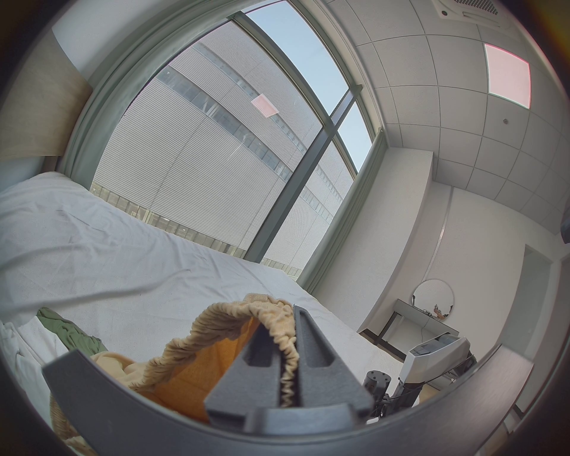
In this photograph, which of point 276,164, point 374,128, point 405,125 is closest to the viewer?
point 276,164

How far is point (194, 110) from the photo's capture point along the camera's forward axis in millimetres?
785

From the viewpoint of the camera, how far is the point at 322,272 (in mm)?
1902

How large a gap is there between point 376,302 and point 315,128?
6.866ft

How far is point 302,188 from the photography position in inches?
55.80

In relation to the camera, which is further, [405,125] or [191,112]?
[405,125]

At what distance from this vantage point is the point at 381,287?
1.558 metres

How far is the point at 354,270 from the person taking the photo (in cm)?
183.0

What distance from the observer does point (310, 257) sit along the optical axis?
71.85 inches

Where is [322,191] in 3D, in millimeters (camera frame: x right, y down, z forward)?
(442, -423, 1726)

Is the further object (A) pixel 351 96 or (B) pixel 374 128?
(B) pixel 374 128

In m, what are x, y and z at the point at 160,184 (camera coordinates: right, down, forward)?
(-0.821, -0.290, 0.818)

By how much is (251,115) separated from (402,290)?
2.932 metres

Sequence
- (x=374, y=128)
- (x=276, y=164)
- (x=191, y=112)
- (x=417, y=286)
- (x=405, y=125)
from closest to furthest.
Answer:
(x=191, y=112) < (x=276, y=164) < (x=405, y=125) < (x=417, y=286) < (x=374, y=128)

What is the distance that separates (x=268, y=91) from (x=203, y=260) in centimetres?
139.8

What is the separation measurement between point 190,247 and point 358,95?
2626 mm

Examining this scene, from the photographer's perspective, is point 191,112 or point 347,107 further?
point 347,107

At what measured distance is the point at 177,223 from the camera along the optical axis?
0.974 metres

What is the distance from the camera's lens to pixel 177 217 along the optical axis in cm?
96.1

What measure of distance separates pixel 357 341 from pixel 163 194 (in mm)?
1581

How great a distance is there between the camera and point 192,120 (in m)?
0.802

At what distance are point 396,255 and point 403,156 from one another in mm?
1617

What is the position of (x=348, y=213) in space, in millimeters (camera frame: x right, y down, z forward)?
(836, -194, 1907)
